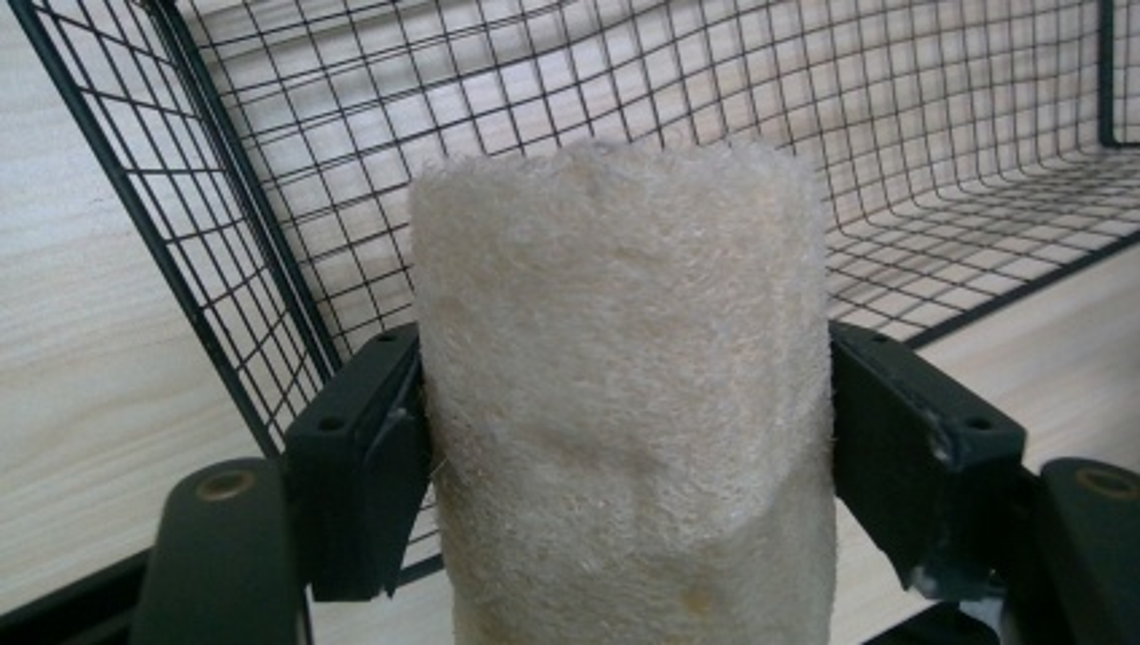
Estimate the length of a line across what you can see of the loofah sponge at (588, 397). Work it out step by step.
Real size ~ 5.7 cm
Opposite edges: (430, 403), (828, 388)
Size in the image = sqrt((828 - 430)**2 + (403 - 388)**2) = 398 px
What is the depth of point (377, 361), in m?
0.08
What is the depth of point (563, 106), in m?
0.20
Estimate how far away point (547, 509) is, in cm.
7.5
